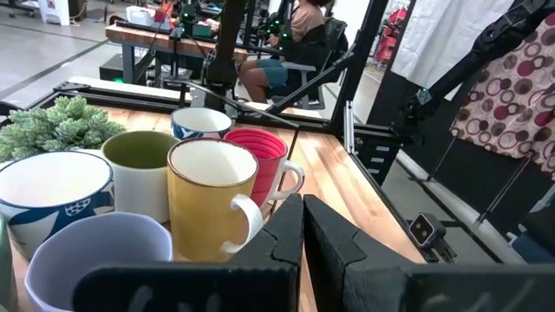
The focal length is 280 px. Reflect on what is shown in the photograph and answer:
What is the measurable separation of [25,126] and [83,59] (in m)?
4.02

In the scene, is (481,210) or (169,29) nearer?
(169,29)

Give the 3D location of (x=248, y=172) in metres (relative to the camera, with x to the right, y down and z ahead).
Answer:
(-0.033, 0.016, 0.301)

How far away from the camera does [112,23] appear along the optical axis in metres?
1.63

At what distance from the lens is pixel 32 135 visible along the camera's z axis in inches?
13.46

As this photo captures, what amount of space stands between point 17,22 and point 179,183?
5.99 metres

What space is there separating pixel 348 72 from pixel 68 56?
402.7 cm

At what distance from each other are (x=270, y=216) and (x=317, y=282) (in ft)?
1.16

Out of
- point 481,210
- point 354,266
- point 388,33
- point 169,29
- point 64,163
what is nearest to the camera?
point 354,266

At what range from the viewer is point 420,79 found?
2506mm

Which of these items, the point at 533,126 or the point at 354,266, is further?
the point at 533,126

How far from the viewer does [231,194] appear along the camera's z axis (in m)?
0.27

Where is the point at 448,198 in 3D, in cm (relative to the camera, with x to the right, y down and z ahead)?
(140.5, 33.7, 231.0)

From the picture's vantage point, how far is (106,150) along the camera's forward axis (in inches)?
12.86

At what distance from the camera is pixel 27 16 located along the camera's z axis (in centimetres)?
470.6

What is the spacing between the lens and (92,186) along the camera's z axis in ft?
0.80

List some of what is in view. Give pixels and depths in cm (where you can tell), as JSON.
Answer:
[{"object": "red-pink mug", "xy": [259, 160]}, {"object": "blue-patterned white mug", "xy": [48, 187], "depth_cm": 23.3}, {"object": "cream mug", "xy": [138, 177], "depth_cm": 29.0}, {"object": "yellow mug", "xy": [208, 195], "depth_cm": 26.4}]

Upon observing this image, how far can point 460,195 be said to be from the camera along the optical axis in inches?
88.75
